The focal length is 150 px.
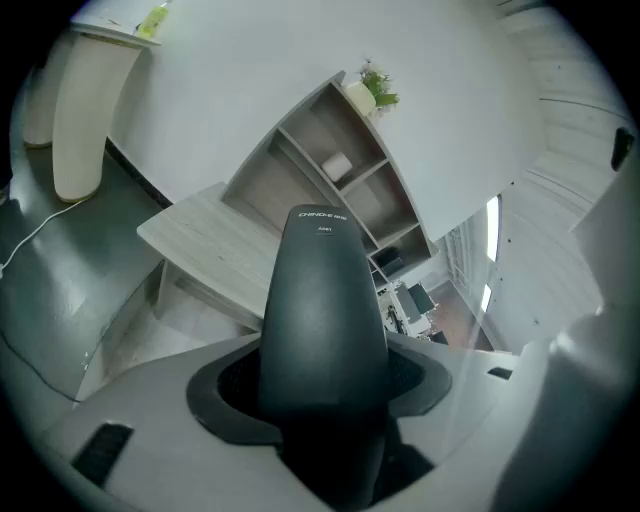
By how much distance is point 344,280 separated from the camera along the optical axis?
91 millimetres

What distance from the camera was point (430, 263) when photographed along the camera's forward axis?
384.6cm

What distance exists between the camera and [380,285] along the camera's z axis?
0.830 m

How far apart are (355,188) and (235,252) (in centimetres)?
54.4

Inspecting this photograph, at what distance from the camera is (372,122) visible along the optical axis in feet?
1.566

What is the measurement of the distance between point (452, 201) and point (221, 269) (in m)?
1.125

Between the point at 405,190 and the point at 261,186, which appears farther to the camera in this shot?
the point at 261,186

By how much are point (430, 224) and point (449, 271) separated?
4.978 meters

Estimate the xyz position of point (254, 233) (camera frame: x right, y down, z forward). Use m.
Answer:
(-0.260, -0.092, 0.564)

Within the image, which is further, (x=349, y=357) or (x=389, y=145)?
(x=389, y=145)

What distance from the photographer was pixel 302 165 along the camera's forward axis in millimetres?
547

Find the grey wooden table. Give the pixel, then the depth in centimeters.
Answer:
[216, 246], 38.9 centimeters

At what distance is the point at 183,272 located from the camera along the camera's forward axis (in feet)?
0.916

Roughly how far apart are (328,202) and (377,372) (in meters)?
0.669

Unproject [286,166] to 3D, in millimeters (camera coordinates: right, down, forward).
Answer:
(-139, -369, 556)

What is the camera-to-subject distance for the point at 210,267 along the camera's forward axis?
1.117 feet

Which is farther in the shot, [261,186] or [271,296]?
[261,186]

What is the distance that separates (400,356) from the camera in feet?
0.219
